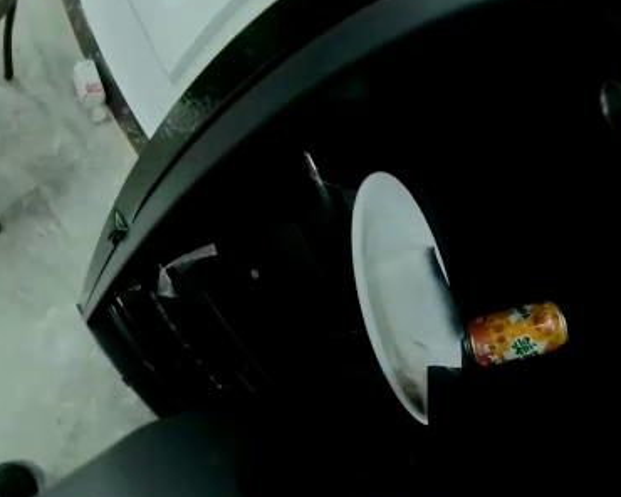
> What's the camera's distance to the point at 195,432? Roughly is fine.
Approximately 476 mm.
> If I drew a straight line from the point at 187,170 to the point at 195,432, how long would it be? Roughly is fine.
Approximately 589 mm.
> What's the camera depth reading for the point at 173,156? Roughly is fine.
Approximately 100 mm.
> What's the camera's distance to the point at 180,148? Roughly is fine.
Approximately 96 mm.
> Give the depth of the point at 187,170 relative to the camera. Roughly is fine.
Approximately 99 mm.
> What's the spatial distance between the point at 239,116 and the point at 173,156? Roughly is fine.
Approximately 40 mm.
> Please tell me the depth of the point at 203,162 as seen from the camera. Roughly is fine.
Approximately 93 mm.
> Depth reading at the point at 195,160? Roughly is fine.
Approximately 94 mm.
